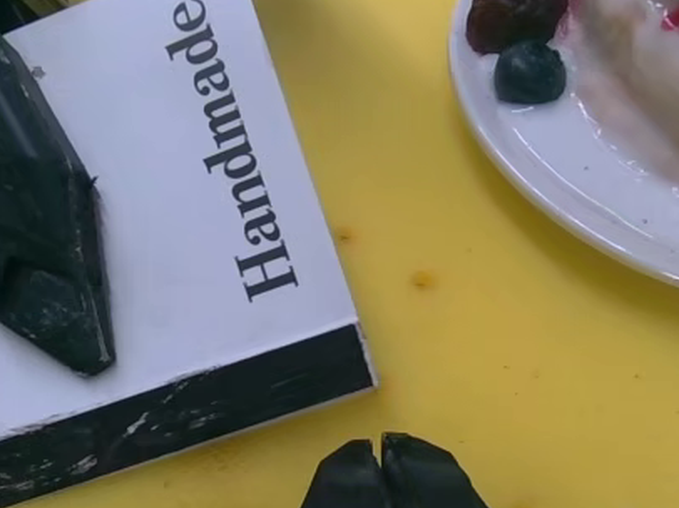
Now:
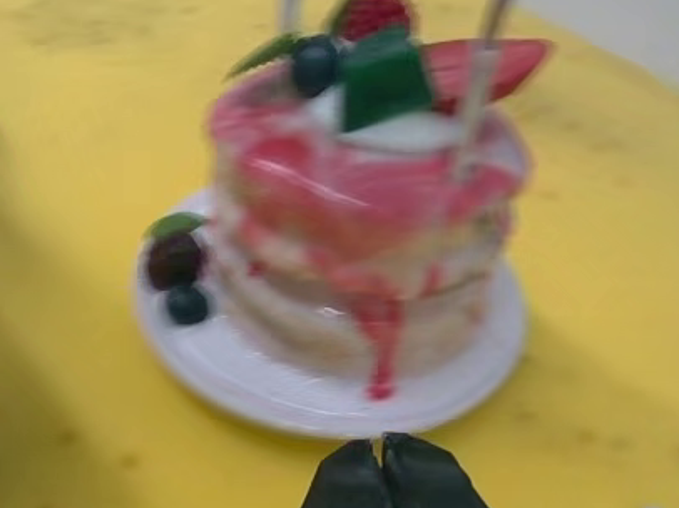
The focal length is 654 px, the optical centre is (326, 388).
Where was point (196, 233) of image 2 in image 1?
out of view
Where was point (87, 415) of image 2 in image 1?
[372, 208]
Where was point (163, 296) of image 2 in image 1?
[496, 59]
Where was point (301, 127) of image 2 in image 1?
out of view
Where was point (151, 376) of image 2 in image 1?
[457, 171]
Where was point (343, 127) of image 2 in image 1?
out of view
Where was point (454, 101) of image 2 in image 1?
out of view
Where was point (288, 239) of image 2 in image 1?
out of view
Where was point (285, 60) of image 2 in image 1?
out of view
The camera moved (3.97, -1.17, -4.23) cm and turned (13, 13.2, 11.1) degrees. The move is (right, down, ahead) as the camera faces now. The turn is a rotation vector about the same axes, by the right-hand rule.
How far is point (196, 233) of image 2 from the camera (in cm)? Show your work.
Match in image 1: out of view, so can't triangulate
Estimated depth ≈ 20.2 cm
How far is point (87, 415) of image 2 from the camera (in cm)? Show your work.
Match in image 1: (372, 208)
Lens distortion: small
With the camera's turn undone = (372, 208) rotated by (-13, -13.2, -11.1) degrees = (201, 368)
Disparity in x = 201 - 87 = 114 px
Pixels from centre = 201 - 326 = -125 px
Depth = (focal length × move right - pixels from centre × move ahead) / disparity = (654 × 3.97 - (-125) × (-4.23)) / 114 = (2596.38 - 528.75) / 114 = 2067.63 / 114 = 18.1 cm
